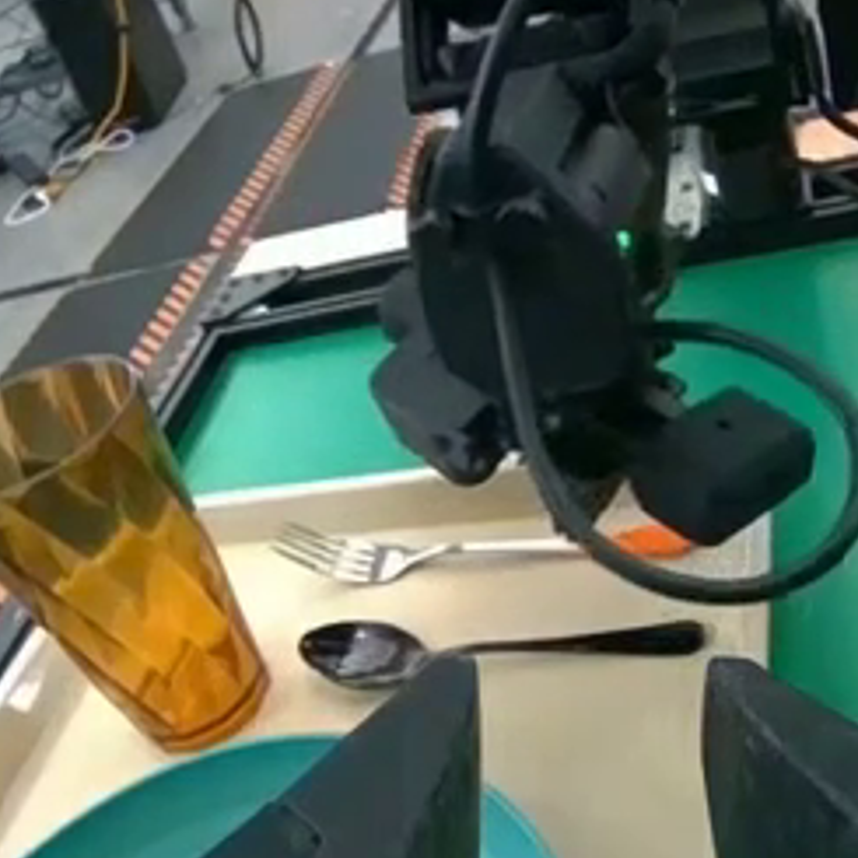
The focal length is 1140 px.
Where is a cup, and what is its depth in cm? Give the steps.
Pixel: (33, 495)
Edge pixels: (42, 623), (184, 493)
Size in the image = sqrt((184 - 42)^2 + (623 - 493)^2) = 193 px
Actual size ≈ 7.6 cm
Distance from the camera = focal length * actual size / size in the image = 1140 * 7.6 / 193 = 44.9 cm
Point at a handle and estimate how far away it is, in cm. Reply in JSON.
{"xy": [663, 639], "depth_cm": 46.7}
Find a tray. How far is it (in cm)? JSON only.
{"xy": [586, 719], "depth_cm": 45.2}
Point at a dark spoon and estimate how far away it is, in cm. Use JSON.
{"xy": [365, 656], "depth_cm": 50.2}
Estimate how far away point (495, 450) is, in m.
0.38
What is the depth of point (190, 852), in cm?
45.0
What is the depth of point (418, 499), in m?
0.57
